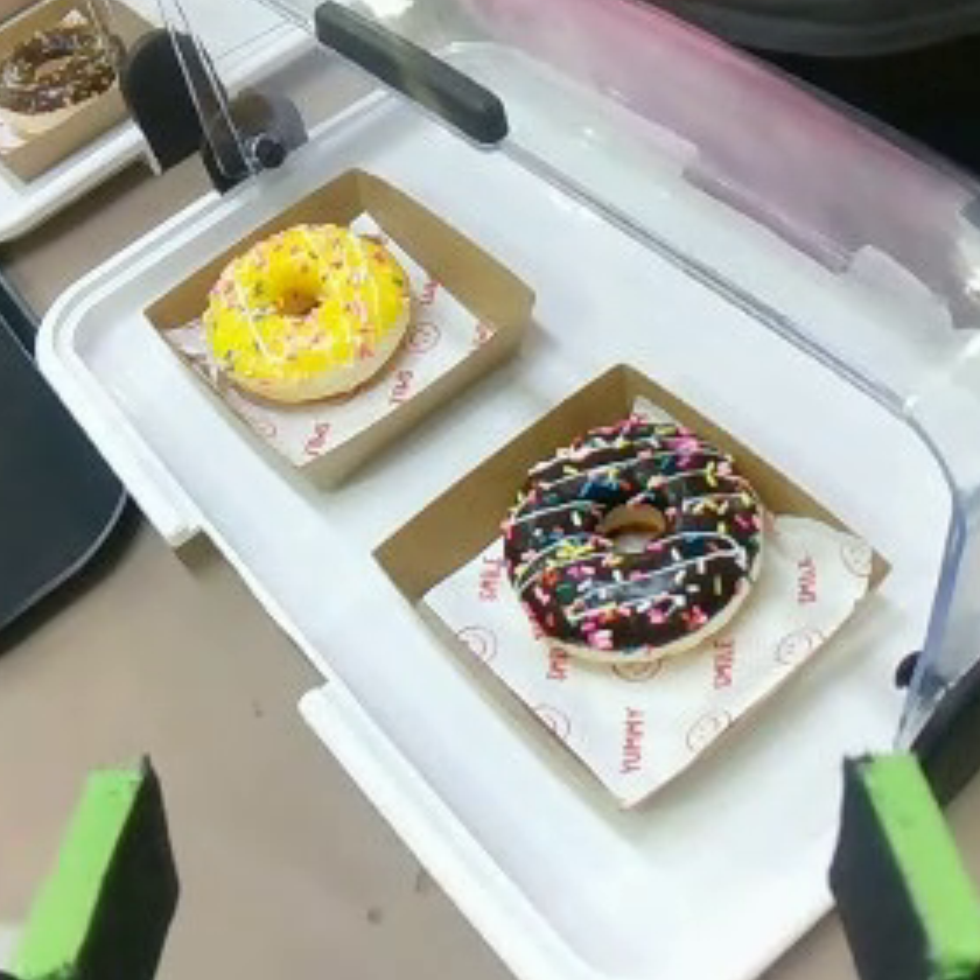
Viewed in portrait after an anticlockwise quarter-turn, does the yellow donut lie toward the bottom or top?

Bottom.

Would the part of the white display tray at <642, 915> be in the half of this photo touching the neighbouring image if the neighbour went on the left?

No.

Which way should the white display tray at <642, 915> slide to get farther from the centre of the photo, right or left?

Right.

